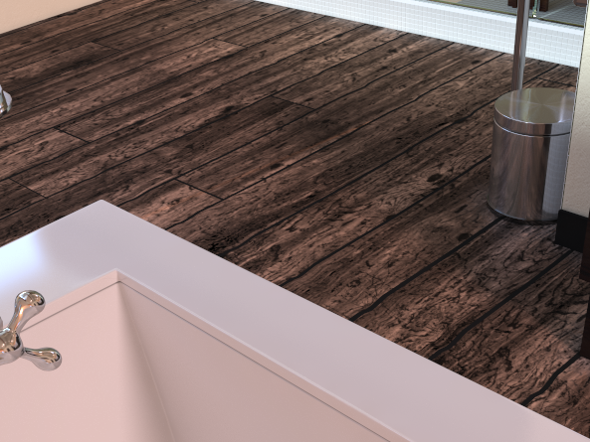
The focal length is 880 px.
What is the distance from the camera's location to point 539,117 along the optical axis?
206cm

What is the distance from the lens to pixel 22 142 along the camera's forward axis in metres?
2.85

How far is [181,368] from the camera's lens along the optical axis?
92 cm

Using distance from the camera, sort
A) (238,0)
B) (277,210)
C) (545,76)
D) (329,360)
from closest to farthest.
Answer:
(329,360) < (277,210) < (545,76) < (238,0)

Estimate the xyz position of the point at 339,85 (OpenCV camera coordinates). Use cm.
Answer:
(15, -46, 306)

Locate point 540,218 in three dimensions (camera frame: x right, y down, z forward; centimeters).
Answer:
(60, -1, 218)

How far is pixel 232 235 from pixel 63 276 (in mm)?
1338

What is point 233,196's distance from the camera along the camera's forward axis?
243 centimetres

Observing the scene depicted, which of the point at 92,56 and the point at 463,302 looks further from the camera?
the point at 92,56

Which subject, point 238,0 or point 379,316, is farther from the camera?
point 238,0

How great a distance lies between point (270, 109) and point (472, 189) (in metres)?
0.83

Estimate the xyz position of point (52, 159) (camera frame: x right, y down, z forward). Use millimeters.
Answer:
(-756, -192, 2722)

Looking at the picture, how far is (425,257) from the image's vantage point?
6.90 feet

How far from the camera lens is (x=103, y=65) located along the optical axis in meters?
3.43

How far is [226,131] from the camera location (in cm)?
280

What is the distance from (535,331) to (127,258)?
115 cm

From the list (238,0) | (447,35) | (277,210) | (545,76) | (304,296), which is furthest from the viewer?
(238,0)

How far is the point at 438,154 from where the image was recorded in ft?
8.39

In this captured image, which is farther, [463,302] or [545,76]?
[545,76]

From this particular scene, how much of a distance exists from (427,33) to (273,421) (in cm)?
278

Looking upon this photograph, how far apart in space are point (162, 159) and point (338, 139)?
54cm

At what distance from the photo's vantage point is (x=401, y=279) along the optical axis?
6.67ft

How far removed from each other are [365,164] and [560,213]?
25.4 inches
